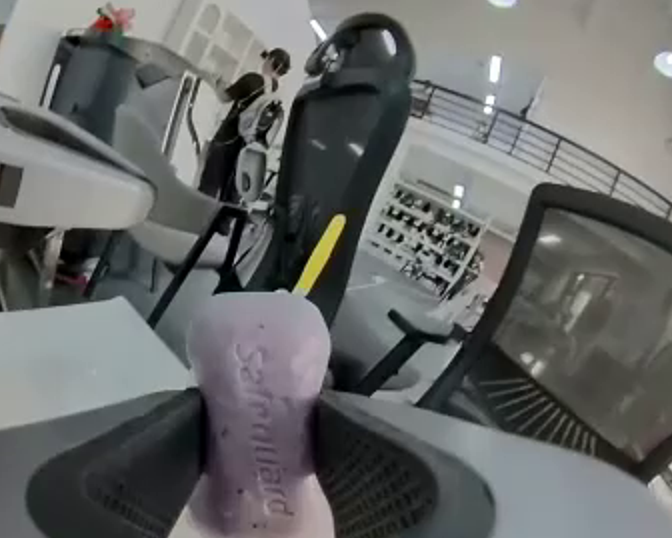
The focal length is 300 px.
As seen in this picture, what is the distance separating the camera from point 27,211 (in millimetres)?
80

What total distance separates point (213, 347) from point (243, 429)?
3.1cm

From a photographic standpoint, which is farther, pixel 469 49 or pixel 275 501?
pixel 469 49

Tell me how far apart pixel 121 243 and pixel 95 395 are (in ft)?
3.664

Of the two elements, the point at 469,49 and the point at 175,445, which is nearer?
the point at 175,445

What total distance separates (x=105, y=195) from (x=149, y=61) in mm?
1146

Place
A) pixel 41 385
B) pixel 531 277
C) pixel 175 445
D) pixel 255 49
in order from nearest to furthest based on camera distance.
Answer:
pixel 175 445 < pixel 41 385 < pixel 531 277 < pixel 255 49

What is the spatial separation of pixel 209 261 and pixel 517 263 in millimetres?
792

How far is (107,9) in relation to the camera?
0.649m

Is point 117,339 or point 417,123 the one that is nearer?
point 117,339

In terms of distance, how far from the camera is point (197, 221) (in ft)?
2.434

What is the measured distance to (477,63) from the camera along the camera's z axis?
184.20 inches

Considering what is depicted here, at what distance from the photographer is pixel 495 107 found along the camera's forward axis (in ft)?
15.664

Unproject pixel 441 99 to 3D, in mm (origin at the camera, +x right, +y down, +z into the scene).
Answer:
(2047, -3054, 5128)

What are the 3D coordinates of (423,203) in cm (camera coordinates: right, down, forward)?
(163.7, -119.8, 560.1)

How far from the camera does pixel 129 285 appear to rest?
1169mm

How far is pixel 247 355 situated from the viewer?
0.309 feet

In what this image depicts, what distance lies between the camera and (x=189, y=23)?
169.3 cm

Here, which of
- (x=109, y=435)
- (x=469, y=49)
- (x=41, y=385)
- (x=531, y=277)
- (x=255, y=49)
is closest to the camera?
(x=109, y=435)

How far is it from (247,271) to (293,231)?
0.501 feet

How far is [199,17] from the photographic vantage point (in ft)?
5.604

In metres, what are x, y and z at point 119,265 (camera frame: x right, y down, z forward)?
(-0.995, -0.005, 1.169)

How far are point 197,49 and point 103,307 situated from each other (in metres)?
2.446
